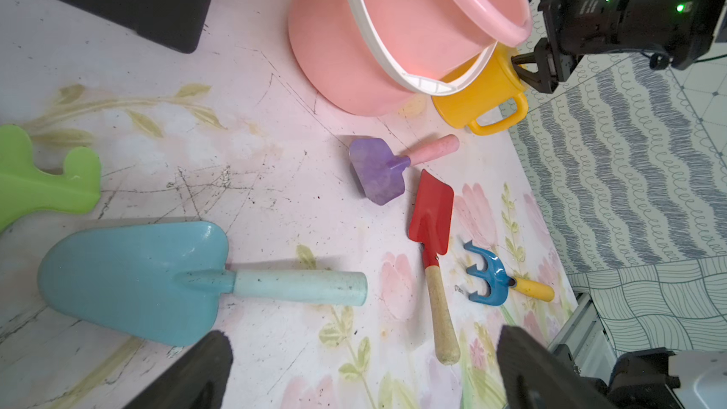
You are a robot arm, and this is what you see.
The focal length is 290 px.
Which vertical edge of the frame is the closest one to the light-blue trowel at (142, 280), left or right?
Answer: left
Judging by the camera image, is 'the gripper is not to the right of the light-blue trowel at (142, 280)' false or true?
Answer: false
